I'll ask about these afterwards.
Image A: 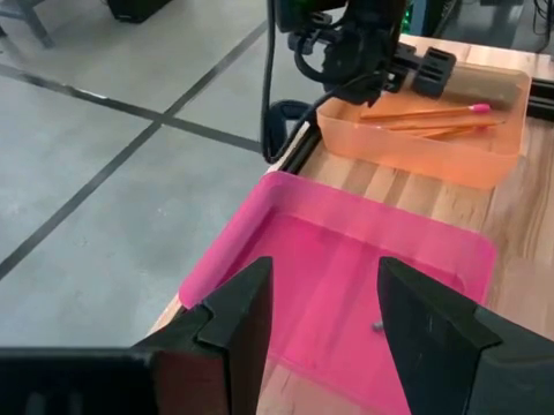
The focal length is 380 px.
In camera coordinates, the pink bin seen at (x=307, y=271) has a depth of 16.8 in.
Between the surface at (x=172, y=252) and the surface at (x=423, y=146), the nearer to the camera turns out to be the surface at (x=423, y=146).
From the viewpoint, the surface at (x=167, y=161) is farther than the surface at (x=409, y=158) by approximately 61.7 in.
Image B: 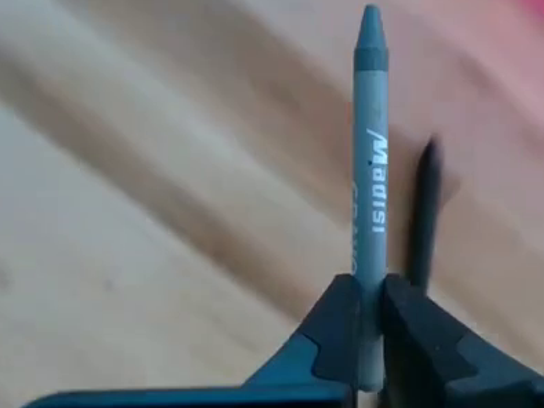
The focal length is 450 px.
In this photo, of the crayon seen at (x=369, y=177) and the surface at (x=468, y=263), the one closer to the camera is the crayon seen at (x=369, y=177).
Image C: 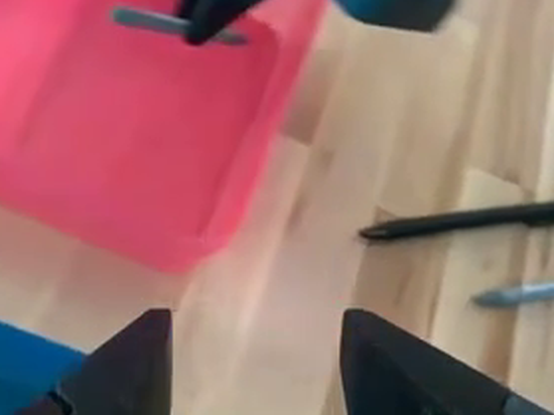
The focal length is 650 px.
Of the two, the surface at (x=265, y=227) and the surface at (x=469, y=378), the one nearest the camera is the surface at (x=469, y=378).
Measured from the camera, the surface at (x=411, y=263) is 13.6 in away.
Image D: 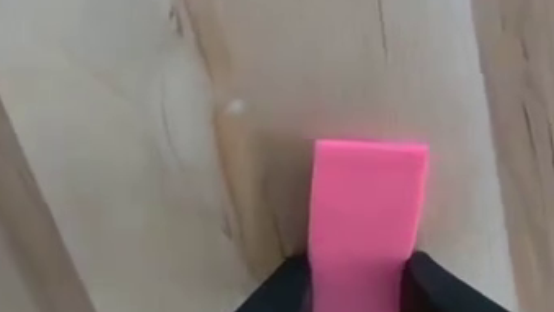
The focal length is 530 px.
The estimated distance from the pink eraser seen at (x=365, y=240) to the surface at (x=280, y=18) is 1.6 in.
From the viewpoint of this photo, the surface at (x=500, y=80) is 3.6 in away.
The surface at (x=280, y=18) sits 3.6 in from the camera.
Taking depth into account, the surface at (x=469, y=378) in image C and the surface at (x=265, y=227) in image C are 9.9 in apart.
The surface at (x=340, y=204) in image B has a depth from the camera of 7.1 in.
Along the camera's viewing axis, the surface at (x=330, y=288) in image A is 16.1 in out.
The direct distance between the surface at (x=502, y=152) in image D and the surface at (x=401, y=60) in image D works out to 1.0 in.
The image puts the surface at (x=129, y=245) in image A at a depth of 67.2 in.
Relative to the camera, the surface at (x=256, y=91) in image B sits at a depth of 7.2 in.
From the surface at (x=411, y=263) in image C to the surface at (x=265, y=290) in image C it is 3.3 in.
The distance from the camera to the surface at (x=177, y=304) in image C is 11.9 in.
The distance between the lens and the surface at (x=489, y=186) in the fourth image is 3.8 in.
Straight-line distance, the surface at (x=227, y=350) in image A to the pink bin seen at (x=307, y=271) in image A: 14.7 in.
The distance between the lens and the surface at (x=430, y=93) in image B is 7.1 in.
